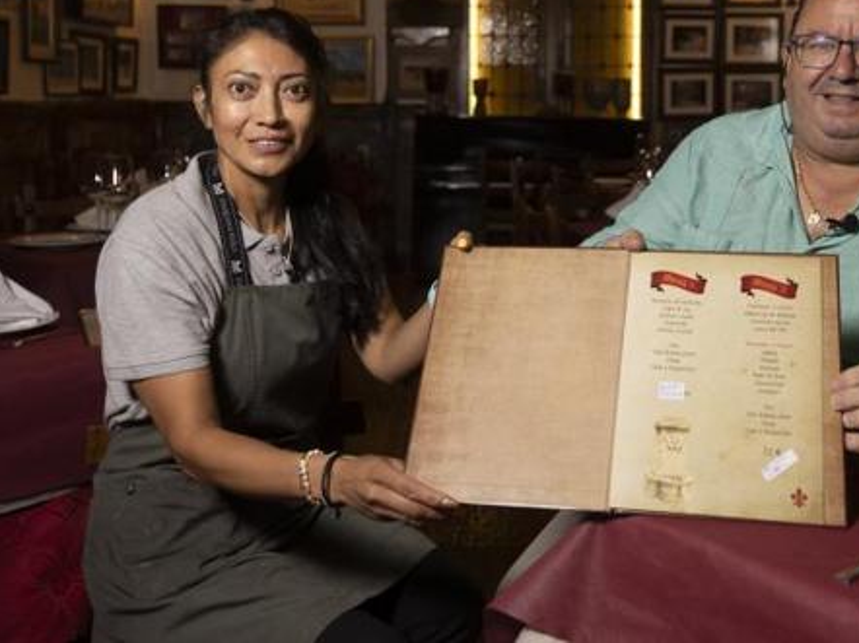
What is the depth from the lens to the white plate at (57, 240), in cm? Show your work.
Opposite edges: (7, 242), (106, 237)
Actual size across the line of sight ≈ 37.8 cm
Size in pixels = √((106 − 7)² + (242 − 237)²) = 99 px
Focal length ≈ 1070 px
Depth = focal length × actual size / size in pixels = 1070 × 37.8 / 99 = 408.5 cm
